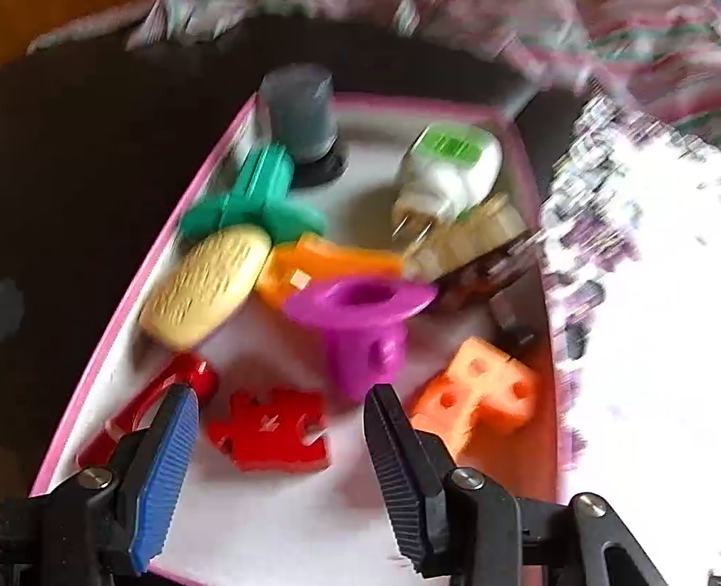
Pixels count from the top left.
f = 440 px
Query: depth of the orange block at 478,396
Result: 0.163 m
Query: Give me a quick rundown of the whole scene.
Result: A gripper with two ridged jaws is over a pink-rimmed white tray holding a mix of small, colourful objects. There are red, orange, purple, green and yellowish pieces, plus a white plug-like item and a grey cylinder. Patterned fabric lies around the far and right sides.
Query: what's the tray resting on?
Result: A dark, black-looking surface
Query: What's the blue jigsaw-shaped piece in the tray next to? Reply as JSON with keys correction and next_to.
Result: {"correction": "the jigsaw-shaped piece is red, not blue", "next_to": "a red item with a rounded end, on its left"}
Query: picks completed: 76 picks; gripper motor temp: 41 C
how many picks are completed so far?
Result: 76 picks
